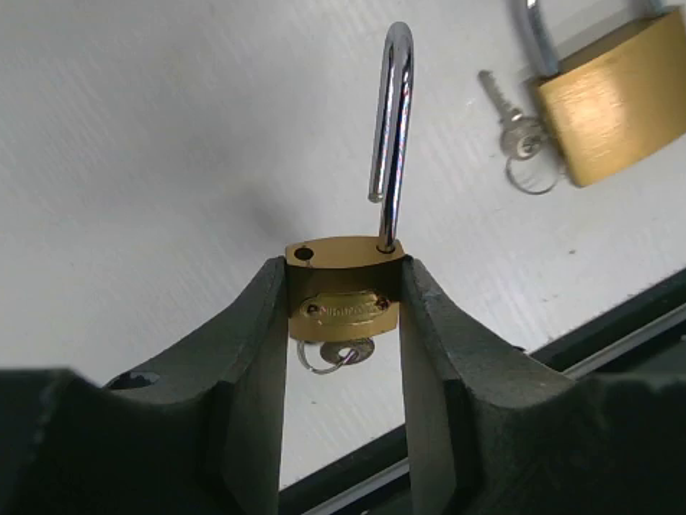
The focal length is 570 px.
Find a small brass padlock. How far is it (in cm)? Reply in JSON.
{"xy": [627, 94], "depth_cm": 22.5}
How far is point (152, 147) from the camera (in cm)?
21.6
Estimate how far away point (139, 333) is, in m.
0.240
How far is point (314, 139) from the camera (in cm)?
22.5
